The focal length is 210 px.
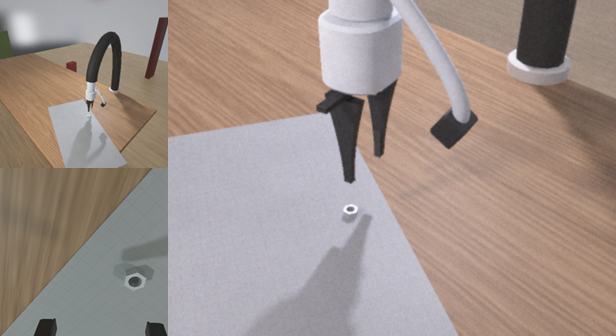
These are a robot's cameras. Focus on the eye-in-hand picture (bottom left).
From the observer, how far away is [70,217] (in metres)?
0.120

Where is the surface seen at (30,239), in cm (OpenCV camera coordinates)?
(-3.3, -0.7, 13.0)

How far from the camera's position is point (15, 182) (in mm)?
113

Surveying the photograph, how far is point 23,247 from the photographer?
133mm

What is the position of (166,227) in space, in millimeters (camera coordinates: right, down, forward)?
(47, -14, 116)

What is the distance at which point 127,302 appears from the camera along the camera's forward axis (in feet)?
0.486

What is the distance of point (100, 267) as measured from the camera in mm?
134

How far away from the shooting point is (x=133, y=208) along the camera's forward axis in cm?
11.3

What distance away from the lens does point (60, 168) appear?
0.107 meters

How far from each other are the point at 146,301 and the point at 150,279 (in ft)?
0.067

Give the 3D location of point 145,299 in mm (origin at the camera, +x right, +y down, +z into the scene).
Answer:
(45, 34, 145)

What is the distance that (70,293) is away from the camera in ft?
0.487

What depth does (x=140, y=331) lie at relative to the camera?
0.535 ft
